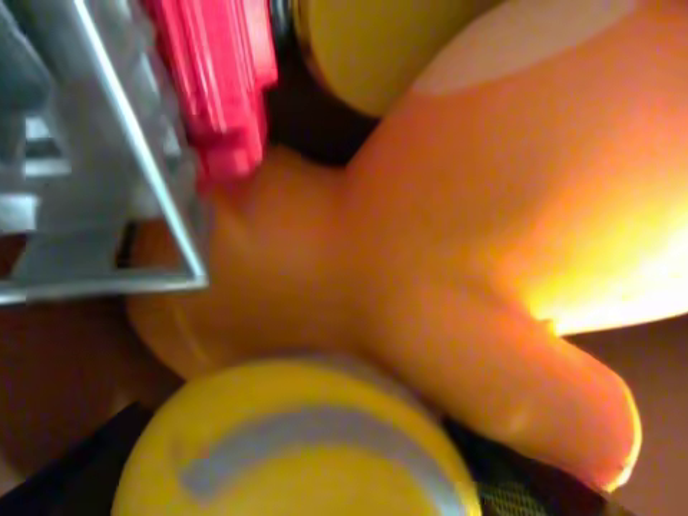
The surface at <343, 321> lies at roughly 9 cm from the camera.
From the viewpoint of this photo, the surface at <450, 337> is 8 cm away.
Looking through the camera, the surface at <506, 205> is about 8 cm away.
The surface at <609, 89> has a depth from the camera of 8 cm.
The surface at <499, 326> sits 8 cm from the camera.
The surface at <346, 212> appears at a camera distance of 9 cm.
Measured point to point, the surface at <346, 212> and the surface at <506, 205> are 3 cm apart.
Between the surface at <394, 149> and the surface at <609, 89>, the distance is 4 cm.
